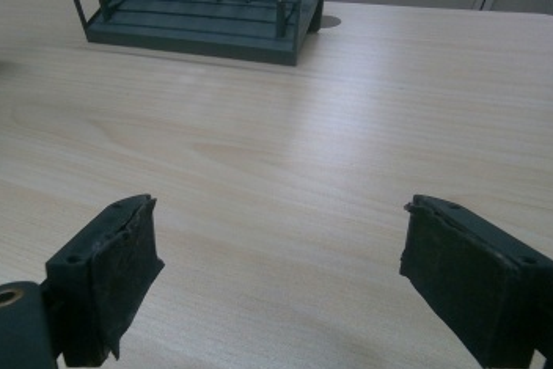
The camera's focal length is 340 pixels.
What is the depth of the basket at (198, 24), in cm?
35.5
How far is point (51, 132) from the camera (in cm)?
23.0
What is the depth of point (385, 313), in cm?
13.0
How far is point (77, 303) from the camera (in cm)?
6.3
